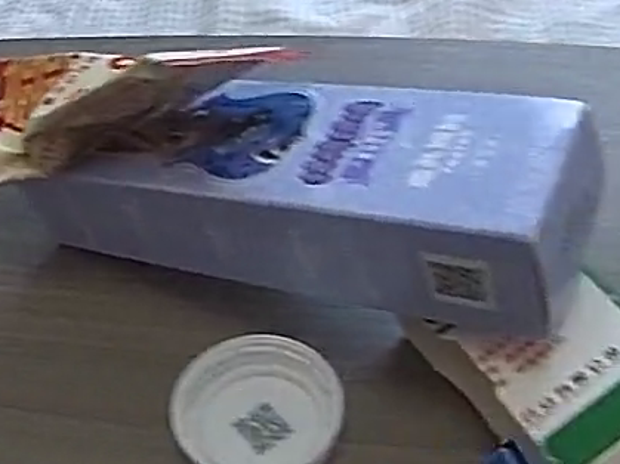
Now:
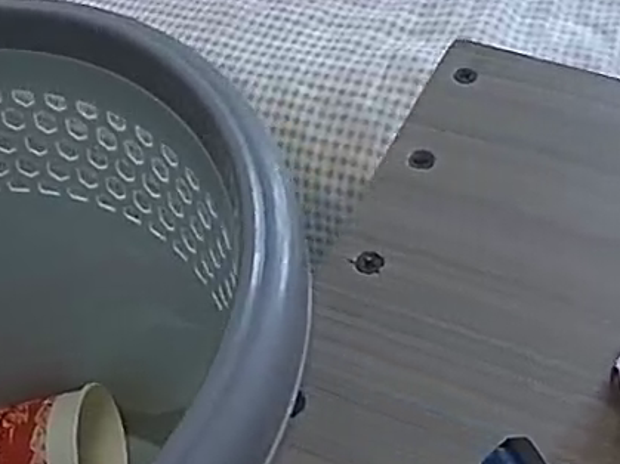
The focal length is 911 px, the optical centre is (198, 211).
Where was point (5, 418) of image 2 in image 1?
out of view
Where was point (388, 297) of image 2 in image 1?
out of view
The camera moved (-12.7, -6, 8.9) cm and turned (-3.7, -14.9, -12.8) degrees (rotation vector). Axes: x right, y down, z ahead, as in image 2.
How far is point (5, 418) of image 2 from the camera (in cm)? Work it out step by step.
Match in image 1: out of view, so can't triangulate
Depth by eye: about 43.6 cm
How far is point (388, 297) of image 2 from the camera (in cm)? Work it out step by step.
Match in image 1: out of view, so can't triangulate
Depth by eye: about 23.9 cm
